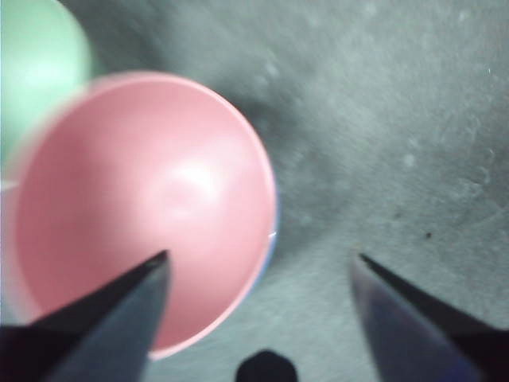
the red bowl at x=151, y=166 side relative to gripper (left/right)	left
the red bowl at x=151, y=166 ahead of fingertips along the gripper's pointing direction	12.5 centimeters
